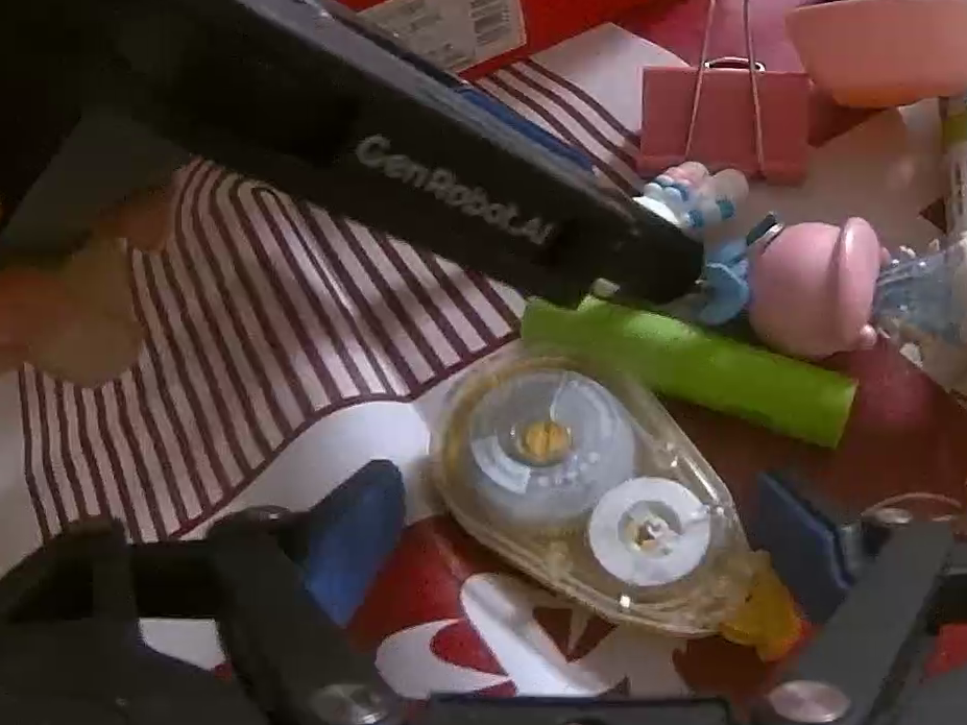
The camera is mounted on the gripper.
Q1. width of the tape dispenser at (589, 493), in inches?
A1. 1.8 in

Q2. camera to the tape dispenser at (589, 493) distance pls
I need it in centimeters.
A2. 15.0 cm

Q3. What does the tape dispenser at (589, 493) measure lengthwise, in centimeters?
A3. 7.3 cm

